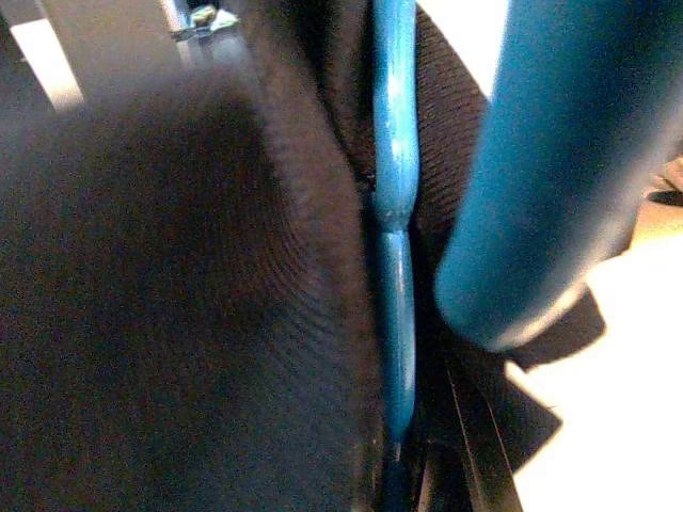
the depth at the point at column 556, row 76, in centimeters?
8.0 cm.

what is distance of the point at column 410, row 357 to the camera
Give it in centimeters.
7.0 cm.

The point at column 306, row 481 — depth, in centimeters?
6.7 cm.

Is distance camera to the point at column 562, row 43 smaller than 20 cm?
Yes.

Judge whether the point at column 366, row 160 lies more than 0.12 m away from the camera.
No.

